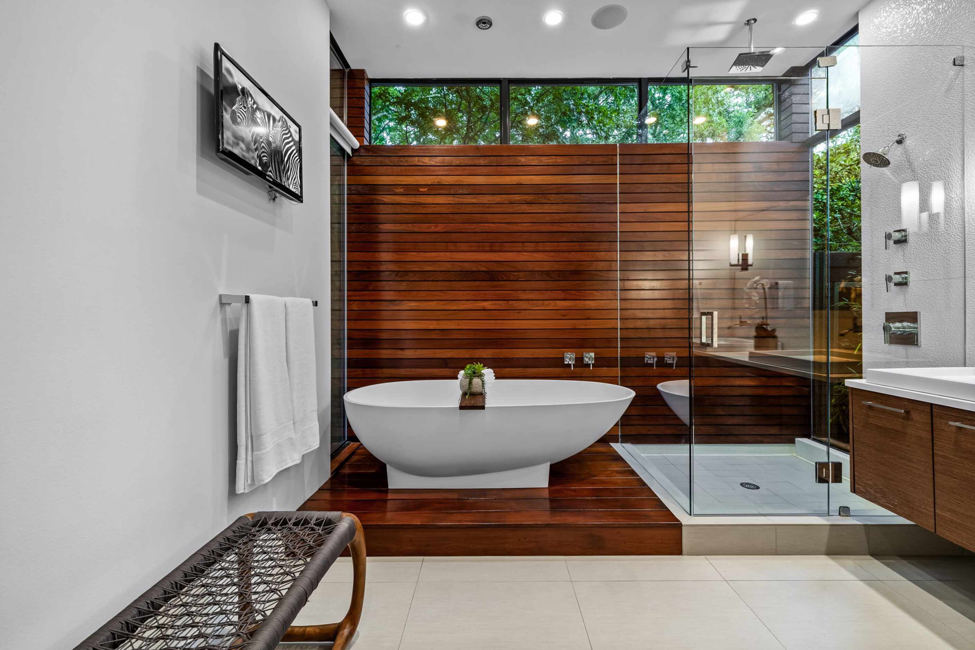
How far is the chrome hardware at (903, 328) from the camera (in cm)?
250.2
